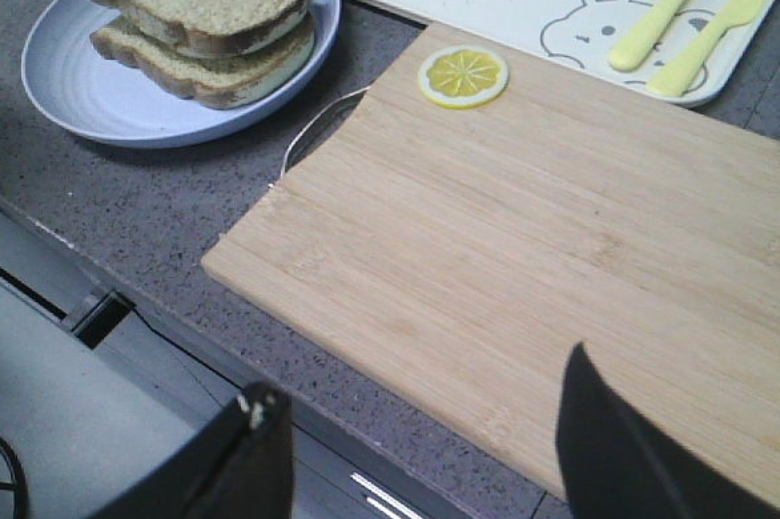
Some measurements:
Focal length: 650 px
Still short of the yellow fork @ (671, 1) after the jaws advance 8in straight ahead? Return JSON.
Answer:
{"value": true}
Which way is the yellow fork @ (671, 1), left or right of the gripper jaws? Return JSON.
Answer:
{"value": "right"}
